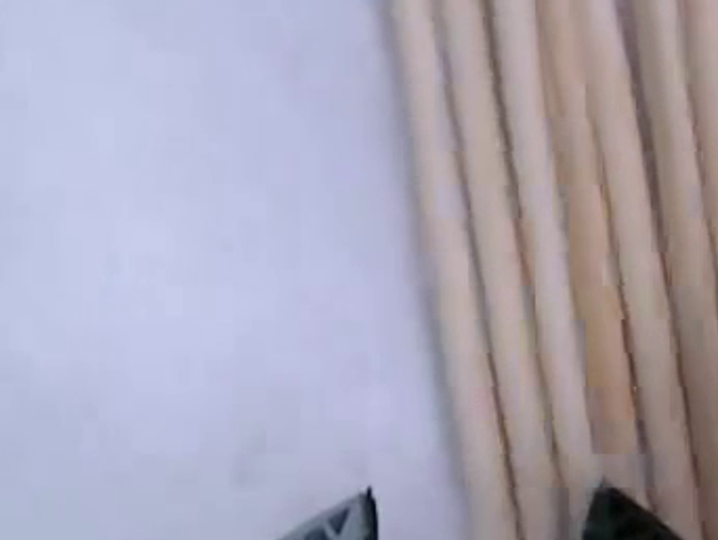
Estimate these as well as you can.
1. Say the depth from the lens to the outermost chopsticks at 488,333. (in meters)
Approx. 0.135 meters.
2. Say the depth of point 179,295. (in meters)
Approx. 0.143 meters.
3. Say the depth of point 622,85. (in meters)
Approx. 0.131 meters.
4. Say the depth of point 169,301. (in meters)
Approx. 0.143 meters.
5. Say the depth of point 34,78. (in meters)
Approx. 0.148 meters.
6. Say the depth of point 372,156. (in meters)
Approx. 0.138 meters.
